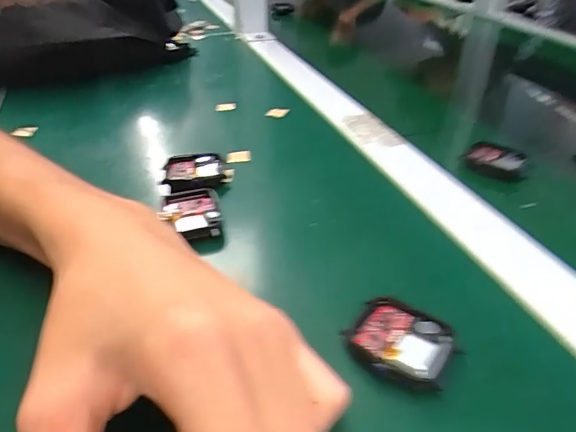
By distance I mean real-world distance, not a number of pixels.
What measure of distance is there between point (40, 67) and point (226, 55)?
8.42 inches

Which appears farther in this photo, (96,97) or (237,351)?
(96,97)

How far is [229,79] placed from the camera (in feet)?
1.632

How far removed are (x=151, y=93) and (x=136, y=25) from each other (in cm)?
8.3

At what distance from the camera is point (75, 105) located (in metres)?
0.488

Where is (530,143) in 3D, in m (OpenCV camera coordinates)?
(0.555, -0.167, 0.998)

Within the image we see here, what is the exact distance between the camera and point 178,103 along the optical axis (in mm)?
515

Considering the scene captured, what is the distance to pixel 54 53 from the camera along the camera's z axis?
16.57 inches

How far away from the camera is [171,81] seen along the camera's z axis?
1.706 ft

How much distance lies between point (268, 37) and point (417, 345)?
528 millimetres

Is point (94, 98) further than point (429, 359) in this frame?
Yes

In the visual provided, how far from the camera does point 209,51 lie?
0.589 metres

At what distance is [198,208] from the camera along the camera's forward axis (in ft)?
0.929

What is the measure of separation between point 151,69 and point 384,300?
44.2 centimetres

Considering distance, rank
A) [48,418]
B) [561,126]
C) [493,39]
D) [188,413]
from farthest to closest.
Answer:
[561,126] → [493,39] → [48,418] → [188,413]

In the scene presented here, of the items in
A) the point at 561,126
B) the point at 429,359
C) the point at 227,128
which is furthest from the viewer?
the point at 561,126

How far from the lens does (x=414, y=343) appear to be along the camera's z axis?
198 mm

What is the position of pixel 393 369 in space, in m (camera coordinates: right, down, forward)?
(0.044, 0.064, 0.183)

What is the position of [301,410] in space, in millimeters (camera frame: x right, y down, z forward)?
(5, 68, 153)

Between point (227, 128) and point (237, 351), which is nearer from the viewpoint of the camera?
point (237, 351)

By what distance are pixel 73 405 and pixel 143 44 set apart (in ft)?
1.512

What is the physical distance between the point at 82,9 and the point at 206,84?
0.170 metres

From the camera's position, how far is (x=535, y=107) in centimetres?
92.6
